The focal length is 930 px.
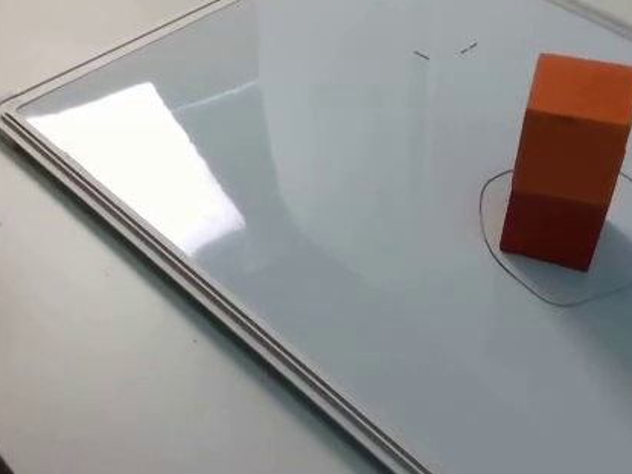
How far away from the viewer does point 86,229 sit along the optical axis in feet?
1.802

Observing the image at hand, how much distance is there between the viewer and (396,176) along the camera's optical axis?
0.579 metres

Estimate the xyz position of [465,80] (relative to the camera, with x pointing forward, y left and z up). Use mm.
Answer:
(652, -102, 107)

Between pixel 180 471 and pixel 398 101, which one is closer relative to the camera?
pixel 180 471

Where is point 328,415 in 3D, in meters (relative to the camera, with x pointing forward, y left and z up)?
(0.452, -0.006, -0.088)

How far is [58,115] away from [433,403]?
32.6 centimetres

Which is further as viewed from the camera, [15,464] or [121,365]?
[121,365]

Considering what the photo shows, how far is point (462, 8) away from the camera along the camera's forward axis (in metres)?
0.720

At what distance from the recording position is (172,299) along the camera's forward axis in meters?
0.510

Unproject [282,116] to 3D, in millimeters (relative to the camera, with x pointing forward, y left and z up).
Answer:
(622, 22, 80)

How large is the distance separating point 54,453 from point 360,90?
329 millimetres

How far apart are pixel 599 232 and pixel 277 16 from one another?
0.324 metres

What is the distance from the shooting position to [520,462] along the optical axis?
1.418 feet

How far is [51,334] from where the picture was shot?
49.1 centimetres

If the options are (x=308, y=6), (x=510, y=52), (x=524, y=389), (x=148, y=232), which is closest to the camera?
(x=524, y=389)

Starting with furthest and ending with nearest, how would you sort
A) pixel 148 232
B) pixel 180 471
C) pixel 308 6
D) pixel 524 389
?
1. pixel 308 6
2. pixel 148 232
3. pixel 524 389
4. pixel 180 471

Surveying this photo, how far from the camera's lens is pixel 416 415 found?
451 millimetres

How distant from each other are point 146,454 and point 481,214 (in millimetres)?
244

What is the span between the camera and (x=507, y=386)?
0.464 meters

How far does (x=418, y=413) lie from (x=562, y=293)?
0.378 feet

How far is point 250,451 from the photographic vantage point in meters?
0.439

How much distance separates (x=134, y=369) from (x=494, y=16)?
1.314ft

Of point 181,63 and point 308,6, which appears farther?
point 308,6
